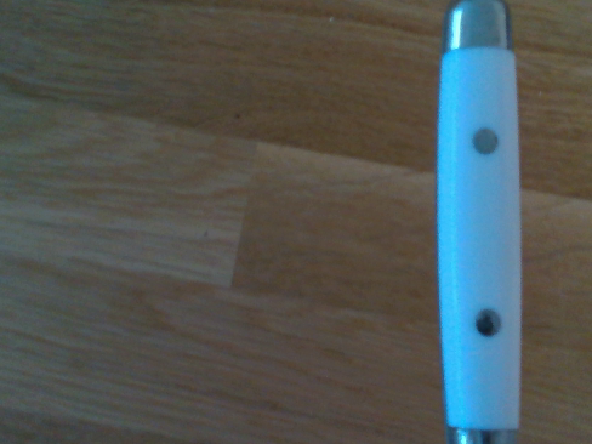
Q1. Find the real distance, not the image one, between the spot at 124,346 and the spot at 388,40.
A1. ~5.2 inches.

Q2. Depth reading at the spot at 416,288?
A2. ~9.4 inches.

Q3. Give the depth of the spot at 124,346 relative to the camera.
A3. ~9.3 inches.

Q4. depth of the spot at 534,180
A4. ~9.5 inches.

